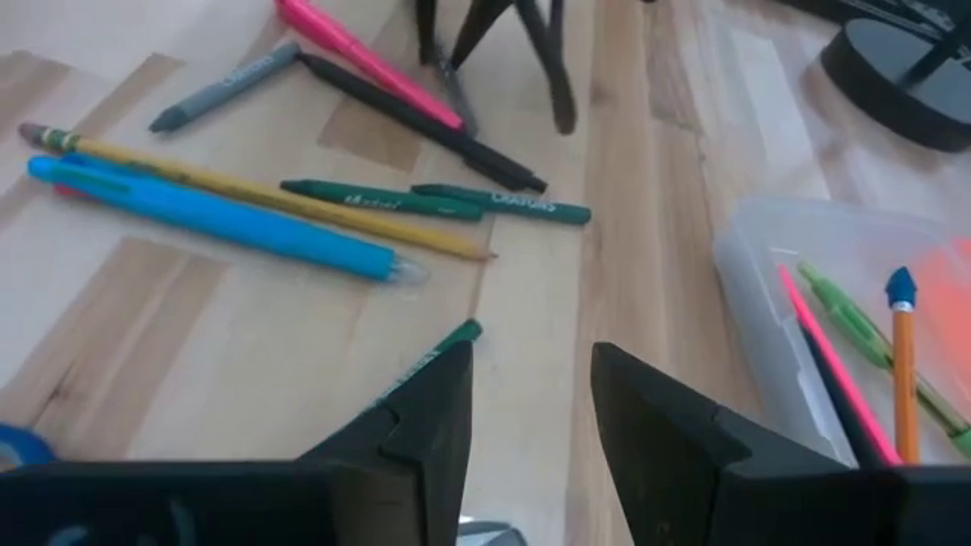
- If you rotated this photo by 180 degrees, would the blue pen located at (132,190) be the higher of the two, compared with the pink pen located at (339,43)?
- yes
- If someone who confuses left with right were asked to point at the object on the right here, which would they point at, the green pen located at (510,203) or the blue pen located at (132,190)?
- the blue pen
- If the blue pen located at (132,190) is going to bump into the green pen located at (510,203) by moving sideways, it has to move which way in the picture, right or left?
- right
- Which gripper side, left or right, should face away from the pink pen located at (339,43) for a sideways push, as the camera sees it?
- right
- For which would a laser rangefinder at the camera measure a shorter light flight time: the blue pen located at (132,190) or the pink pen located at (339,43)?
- the blue pen
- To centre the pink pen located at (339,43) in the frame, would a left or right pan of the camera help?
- left
